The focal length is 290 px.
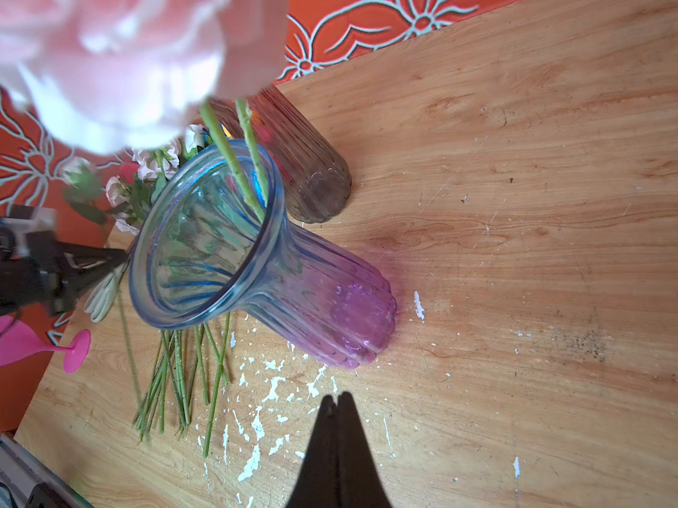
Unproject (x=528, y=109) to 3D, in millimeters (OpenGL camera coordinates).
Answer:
(220, 158, -328)

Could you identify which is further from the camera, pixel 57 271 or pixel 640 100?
pixel 57 271

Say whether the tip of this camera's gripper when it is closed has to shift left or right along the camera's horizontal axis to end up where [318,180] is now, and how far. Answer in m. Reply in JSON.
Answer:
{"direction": "left", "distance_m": 0.023}

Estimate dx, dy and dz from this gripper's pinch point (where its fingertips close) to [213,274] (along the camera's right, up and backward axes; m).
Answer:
(-0.079, 0.036, -0.086)

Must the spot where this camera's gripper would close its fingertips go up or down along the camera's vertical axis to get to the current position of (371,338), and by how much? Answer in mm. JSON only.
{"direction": "down", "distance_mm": 24}

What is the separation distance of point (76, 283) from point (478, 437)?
0.496 meters

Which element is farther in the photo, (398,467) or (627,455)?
(398,467)

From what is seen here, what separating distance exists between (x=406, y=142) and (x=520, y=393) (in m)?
0.297

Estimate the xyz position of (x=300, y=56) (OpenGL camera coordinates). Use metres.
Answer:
(-0.077, 0.367, -0.551)

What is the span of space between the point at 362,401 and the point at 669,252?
0.288m

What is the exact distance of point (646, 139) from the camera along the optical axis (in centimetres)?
26.6

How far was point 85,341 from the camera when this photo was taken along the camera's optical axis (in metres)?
0.548

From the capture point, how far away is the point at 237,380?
368 millimetres

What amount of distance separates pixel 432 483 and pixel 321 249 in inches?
8.26

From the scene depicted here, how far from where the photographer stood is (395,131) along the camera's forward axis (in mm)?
403

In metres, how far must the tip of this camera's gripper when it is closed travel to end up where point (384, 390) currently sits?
0.212

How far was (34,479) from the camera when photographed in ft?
1.540

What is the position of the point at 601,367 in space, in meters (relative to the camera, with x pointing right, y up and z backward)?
(0.204, -0.082, -0.225)

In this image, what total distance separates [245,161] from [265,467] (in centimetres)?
30.6

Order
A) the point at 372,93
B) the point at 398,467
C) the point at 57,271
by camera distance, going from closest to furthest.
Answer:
the point at 398,467
the point at 57,271
the point at 372,93

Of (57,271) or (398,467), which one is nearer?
(398,467)

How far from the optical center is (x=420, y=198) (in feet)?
1.138

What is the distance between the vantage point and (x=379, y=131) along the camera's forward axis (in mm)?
416

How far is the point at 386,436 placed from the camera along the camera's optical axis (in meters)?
0.273

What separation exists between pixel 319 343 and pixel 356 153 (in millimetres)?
283

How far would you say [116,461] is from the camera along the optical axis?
1.333 ft

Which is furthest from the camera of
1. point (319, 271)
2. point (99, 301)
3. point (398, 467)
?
point (99, 301)
